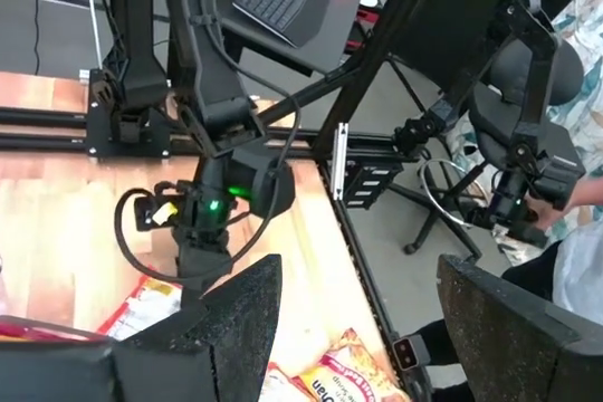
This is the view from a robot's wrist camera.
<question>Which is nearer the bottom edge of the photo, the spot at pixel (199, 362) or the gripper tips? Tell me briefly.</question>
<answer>The spot at pixel (199, 362) is nearer the bottom of the photo than the gripper tips.</answer>
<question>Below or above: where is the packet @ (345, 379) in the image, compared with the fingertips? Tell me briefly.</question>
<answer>The packet @ (345, 379) appears below the fingertips in the image.</answer>
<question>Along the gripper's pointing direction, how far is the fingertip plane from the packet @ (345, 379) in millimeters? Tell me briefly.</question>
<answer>The packet @ (345, 379): 287 millimetres.</answer>
